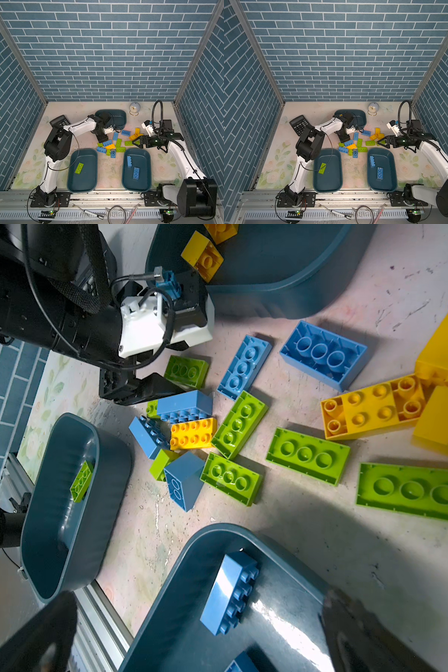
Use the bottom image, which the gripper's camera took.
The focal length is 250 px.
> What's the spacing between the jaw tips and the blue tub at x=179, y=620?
0.193 m
